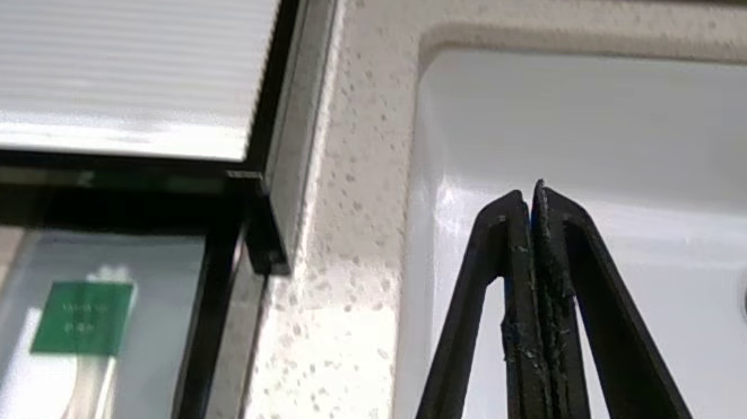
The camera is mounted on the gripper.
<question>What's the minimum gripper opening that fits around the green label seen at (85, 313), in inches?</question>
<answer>around 1.1 in</answer>
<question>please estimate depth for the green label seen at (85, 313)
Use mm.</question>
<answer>around 254 mm</answer>
